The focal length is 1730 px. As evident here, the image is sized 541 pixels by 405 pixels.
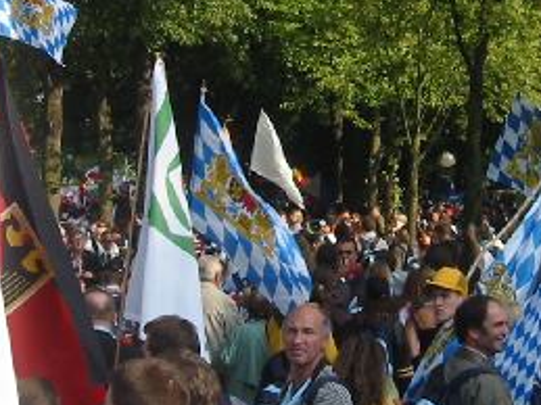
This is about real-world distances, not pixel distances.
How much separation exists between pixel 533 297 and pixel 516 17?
58.7 feet

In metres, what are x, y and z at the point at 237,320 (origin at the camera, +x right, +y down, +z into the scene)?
(-0.23, 0.80, 11.79)

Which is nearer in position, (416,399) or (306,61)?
(416,399)

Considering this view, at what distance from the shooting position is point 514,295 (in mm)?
9152

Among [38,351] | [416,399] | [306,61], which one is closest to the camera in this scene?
[38,351]

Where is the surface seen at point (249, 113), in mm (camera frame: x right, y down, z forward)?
(-546, -2321, 45106)

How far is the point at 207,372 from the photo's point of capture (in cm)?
544

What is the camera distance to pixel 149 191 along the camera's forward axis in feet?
28.8

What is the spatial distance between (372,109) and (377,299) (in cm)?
3202

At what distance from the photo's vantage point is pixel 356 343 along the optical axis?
743cm

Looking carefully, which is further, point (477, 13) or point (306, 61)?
point (306, 61)

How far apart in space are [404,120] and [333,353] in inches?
1201

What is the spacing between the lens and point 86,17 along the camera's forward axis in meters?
27.6

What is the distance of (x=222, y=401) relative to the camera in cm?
632

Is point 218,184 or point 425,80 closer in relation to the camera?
point 218,184

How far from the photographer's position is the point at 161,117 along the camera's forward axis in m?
9.69

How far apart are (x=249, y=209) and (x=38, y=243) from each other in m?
4.93

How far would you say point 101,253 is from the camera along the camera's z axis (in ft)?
78.4

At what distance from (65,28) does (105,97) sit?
2426 centimetres

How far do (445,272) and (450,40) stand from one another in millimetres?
20190

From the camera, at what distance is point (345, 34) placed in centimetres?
3454

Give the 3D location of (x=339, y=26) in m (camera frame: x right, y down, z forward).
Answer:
(1.33, -3.41, 33.31)

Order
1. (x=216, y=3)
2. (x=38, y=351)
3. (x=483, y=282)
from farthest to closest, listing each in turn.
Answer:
(x=216, y=3), (x=483, y=282), (x=38, y=351)
